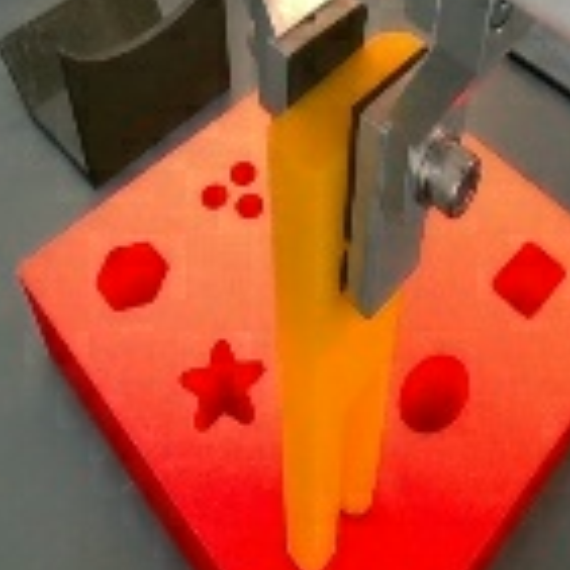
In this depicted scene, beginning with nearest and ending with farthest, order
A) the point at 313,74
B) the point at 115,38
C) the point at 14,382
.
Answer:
the point at 313,74
the point at 14,382
the point at 115,38

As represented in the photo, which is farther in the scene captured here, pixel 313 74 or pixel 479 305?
pixel 479 305

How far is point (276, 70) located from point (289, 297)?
3.9 centimetres

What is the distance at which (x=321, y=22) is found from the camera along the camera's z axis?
136 millimetres

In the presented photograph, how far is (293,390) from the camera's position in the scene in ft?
0.546

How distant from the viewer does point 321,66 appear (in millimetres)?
136

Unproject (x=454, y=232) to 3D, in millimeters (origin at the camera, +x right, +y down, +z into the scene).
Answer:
(88, -20, 327)

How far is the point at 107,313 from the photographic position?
0.304 meters

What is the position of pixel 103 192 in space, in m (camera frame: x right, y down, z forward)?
(-0.118, -0.045, 0.421)

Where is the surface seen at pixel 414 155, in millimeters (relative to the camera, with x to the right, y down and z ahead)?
(23, -17, 115)

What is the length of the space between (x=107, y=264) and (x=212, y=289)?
0.056 metres

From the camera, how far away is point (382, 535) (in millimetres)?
244

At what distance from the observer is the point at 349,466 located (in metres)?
0.217

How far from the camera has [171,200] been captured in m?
0.342

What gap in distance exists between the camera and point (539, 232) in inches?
12.85

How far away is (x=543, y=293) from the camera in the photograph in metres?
0.327

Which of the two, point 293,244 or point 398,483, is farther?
point 398,483

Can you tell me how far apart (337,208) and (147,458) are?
161 mm

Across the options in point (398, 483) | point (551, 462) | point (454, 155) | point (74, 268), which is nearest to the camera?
point (454, 155)

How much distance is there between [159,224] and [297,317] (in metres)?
0.196

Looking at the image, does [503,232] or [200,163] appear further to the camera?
[200,163]

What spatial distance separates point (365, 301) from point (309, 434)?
48 mm

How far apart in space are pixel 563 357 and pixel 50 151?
34.0cm
